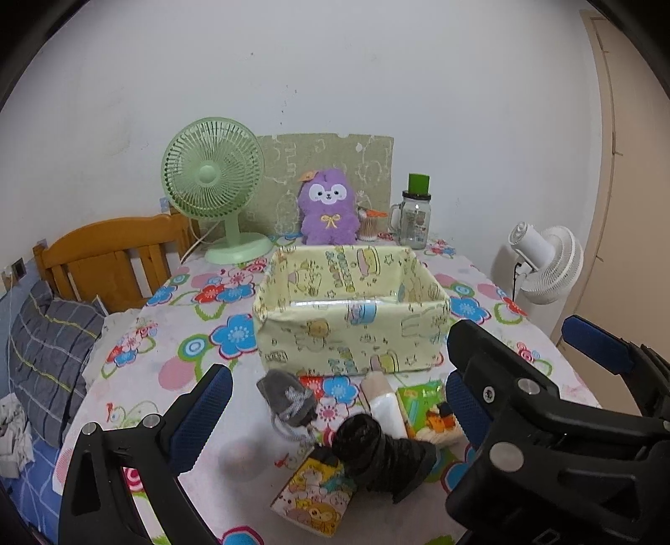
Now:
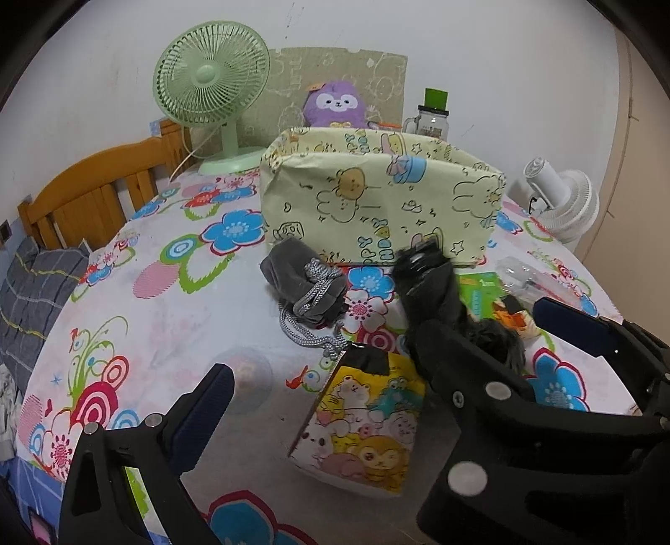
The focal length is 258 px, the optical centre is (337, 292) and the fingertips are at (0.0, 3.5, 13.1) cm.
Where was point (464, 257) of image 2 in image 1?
[418, 364]
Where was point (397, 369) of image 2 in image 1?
[341, 465]
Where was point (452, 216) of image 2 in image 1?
[403, 340]
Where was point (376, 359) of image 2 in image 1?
[331, 457]
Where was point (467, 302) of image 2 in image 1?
[406, 411]
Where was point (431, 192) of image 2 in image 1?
[382, 328]
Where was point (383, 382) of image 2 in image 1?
[332, 471]
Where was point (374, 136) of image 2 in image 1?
[351, 252]
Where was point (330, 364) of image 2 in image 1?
[304, 452]
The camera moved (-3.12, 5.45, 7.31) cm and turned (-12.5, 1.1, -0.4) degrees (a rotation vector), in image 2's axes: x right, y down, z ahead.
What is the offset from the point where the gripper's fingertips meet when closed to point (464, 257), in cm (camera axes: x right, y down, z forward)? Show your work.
Match in image 1: (418, 364)
Lens distortion: too large to triangulate
Depth ≈ 21.7 cm
Right of the camera ≈ 11.7 cm
Down from the camera ≈ -3.3 cm
Offset = (right, down, depth) - fingertips = (11.7, -3.3, 21.7) - (0.0, 3.5, 13.1) = (11.7, -6.8, 8.6) cm
Is that point where the fingertips would close? no
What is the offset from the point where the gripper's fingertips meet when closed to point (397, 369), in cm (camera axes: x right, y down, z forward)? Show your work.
Match in image 1: (341, 465)
Lens distortion: significant, but it mostly cancels in the depth
With the camera's turn undone = (341, 465) rotated by (12.5, -1.1, 0.4) degrees = (335, 393)
Shift in x = 335 - 397 = -62 px
Pixels from centre = 335 - 337 = -2 px
Depth = (focal length × move right - pixels from centre × move ahead) / shift = (258 × (-3.12) - (-2) × 7.31) / (-62) = (-804.96 - (-14.62)) / (-62) = -790.34 / (-62) = 12.7 cm
Right of the camera ≈ 3.1 cm
Down from the camera ≈ 4.0 cm
Offset = (right, down, depth) - fingertips = (3.1, 4.0, 12.7) - (0.0, 3.5, 13.1) = (3.1, 0.5, -0.4) cm
Is that point where the fingertips would close? maybe
